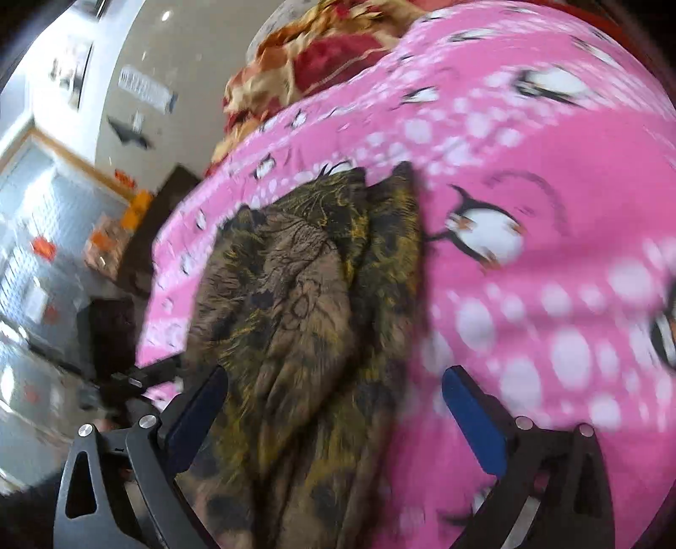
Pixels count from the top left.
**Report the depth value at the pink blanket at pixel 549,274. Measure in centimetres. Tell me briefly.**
7.7 centimetres.

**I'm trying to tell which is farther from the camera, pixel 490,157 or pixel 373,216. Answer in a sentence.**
Pixel 373,216, it's more distant.

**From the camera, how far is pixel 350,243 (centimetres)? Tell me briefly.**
Looks like 15.1 centimetres.

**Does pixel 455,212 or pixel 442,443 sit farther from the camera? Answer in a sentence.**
It's pixel 455,212.

